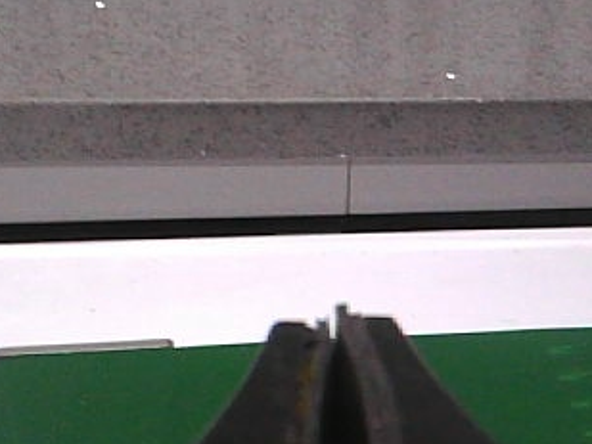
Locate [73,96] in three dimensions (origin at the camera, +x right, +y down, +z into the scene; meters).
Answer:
(-0.129, -0.073, 0.548)

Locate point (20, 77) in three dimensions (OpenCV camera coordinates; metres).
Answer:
(-0.165, -0.087, 0.566)

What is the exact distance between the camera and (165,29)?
63.3 centimetres

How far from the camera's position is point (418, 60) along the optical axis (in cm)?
59.8

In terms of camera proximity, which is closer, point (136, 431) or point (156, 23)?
point (136, 431)

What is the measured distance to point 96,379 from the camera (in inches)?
15.42

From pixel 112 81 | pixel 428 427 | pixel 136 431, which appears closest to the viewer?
pixel 428 427

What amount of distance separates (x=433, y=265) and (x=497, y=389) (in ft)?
0.644

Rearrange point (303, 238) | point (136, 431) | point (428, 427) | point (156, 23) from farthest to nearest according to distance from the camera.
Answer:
point (156, 23), point (303, 238), point (136, 431), point (428, 427)

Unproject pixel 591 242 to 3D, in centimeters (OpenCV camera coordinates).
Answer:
(19.1, 1.3, 60.4)

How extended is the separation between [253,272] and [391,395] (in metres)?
0.476

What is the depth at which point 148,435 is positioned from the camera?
367mm

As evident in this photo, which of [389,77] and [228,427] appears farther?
[389,77]

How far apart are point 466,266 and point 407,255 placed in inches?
1.47

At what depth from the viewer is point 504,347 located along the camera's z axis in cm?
40.9

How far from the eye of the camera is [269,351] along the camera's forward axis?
0.109m

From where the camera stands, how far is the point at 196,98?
0.548 metres

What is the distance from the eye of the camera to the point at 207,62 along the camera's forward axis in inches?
23.30

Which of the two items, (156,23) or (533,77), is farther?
(156,23)

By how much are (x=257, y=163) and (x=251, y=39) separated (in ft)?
0.327

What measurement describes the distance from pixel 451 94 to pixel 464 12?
140 mm

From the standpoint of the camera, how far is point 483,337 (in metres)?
0.414

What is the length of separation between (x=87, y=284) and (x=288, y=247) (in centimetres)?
12.4
